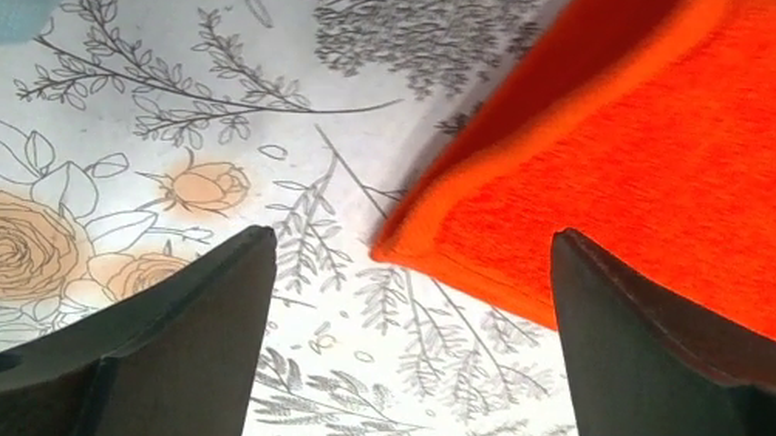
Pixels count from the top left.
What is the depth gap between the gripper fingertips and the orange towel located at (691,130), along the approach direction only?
1.9 in
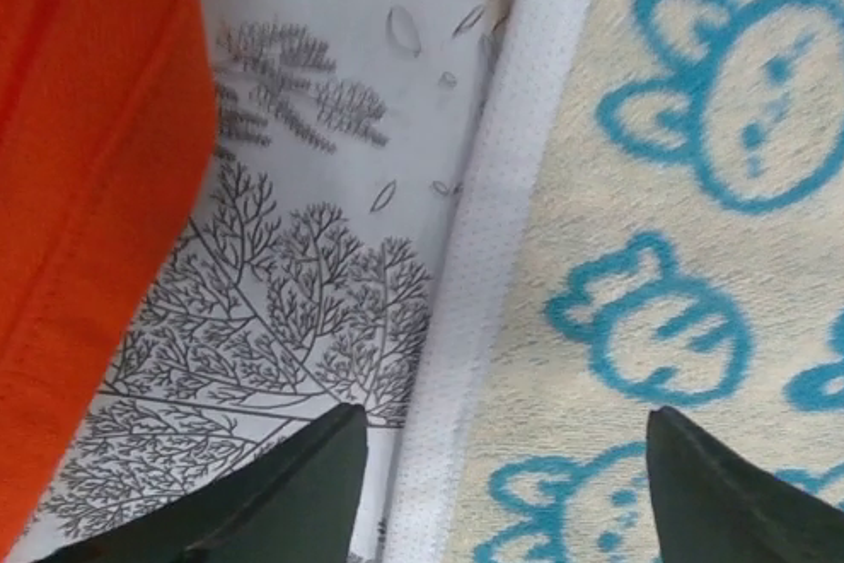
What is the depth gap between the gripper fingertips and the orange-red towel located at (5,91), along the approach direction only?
0.9 in
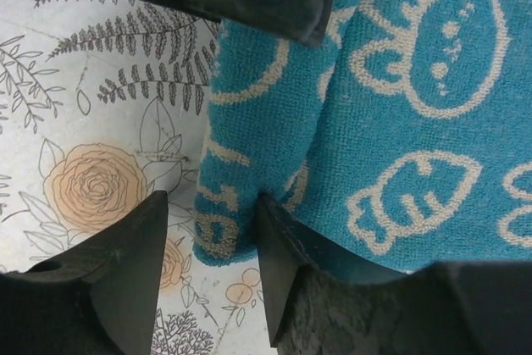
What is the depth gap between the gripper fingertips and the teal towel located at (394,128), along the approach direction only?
0.7 in
